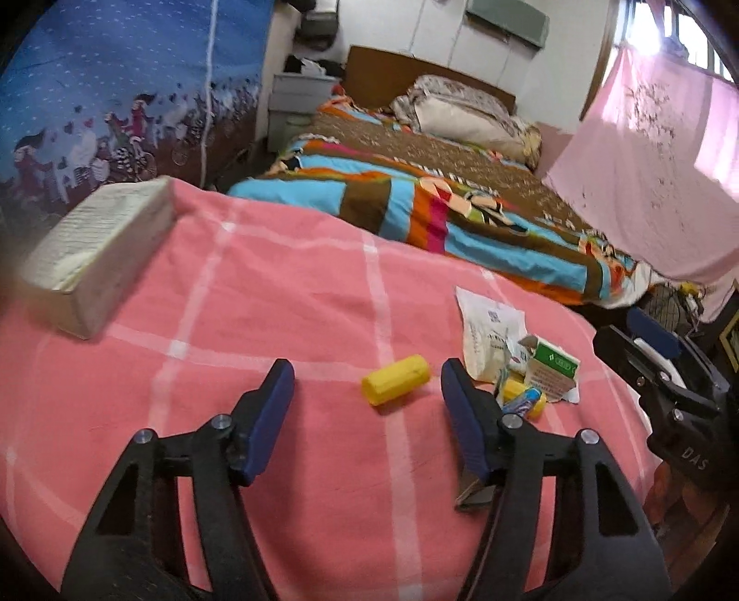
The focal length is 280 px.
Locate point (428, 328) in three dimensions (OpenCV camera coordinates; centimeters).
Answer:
(3.6, 1.9, 15.8)

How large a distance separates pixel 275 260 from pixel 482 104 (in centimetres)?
197.9

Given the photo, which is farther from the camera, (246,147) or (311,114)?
(311,114)

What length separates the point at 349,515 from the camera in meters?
0.08

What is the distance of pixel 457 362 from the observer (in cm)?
11.0

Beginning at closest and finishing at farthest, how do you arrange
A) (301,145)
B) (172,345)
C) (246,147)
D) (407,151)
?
(172,345) → (301,145) → (407,151) → (246,147)

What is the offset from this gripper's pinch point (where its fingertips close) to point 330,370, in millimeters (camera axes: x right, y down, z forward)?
(-16, 0, -4)

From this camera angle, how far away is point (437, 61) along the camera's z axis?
1.64 metres

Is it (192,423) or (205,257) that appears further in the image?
(205,257)

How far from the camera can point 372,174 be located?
601 millimetres

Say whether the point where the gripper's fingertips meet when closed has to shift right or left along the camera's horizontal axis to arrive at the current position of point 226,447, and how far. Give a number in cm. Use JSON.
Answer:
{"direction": "left", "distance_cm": 3.8}

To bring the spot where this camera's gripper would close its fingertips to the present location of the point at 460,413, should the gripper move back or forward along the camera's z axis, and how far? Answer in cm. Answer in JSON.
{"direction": "back", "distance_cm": 4.1}

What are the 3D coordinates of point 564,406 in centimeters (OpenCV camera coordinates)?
(12.8, 7.1, 13.9)

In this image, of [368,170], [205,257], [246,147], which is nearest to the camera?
[205,257]

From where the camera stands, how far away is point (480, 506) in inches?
3.49

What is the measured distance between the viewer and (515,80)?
5.389 ft

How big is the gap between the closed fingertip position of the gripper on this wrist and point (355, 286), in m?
0.05

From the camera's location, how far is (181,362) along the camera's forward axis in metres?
0.11

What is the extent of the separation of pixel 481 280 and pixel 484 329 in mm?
63

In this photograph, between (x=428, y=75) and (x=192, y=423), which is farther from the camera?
(x=428, y=75)

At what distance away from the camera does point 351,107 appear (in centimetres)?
154.5

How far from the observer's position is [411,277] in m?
0.18

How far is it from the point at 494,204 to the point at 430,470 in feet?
2.53

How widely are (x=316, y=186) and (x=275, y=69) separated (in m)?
1.70

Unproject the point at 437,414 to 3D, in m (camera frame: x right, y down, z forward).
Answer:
(0.034, 0.056, 0.121)

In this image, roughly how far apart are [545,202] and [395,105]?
1279mm

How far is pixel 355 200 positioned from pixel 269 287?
0.30 m
